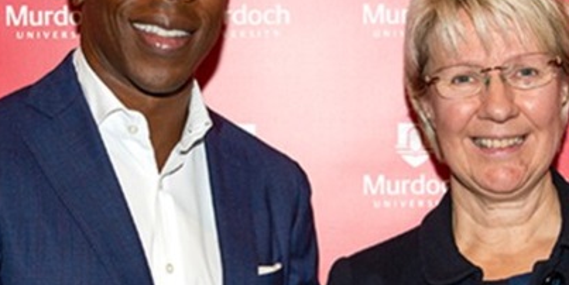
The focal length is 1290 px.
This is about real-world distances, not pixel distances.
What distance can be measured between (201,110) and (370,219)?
33.7 inches

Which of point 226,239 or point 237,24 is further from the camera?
point 237,24

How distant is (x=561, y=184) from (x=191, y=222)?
2.20 ft

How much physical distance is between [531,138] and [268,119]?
1048 millimetres

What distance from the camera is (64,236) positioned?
2.13 metres

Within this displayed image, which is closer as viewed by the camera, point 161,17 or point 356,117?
point 161,17

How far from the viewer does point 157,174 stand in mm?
2285

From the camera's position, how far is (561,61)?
2.19 metres

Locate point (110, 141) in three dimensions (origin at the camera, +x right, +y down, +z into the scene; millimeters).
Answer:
(-305, -1, 2279)

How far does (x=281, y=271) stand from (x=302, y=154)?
0.76 metres

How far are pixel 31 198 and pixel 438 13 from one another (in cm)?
76

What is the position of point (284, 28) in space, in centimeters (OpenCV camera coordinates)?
(0, -27, 312)

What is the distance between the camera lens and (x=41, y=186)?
215cm

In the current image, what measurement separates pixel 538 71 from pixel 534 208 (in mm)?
252

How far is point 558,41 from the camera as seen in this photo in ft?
7.17

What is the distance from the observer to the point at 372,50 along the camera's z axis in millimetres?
3115

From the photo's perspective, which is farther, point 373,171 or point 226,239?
point 373,171

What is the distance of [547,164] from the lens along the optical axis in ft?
7.24

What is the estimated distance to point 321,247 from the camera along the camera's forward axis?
3.14 meters

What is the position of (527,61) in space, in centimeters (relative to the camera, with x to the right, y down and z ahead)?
(41, -14, 217)

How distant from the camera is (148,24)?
87.4 inches
